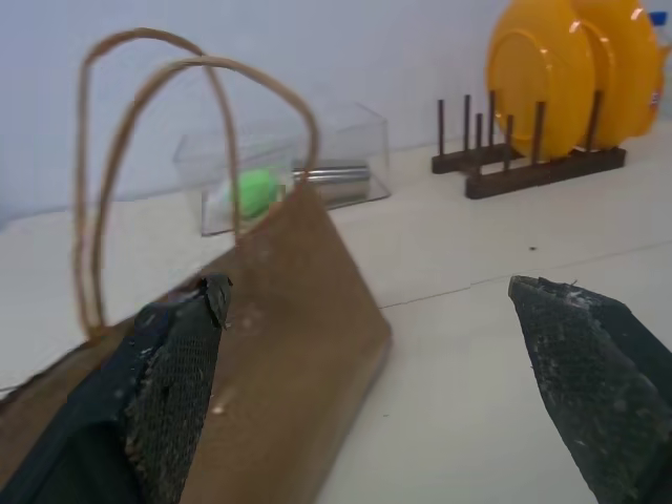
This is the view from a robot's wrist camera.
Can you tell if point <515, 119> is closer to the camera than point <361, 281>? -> Nope
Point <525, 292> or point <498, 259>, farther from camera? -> Point <498, 259>
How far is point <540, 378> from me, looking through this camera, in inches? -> About 3.5 inches
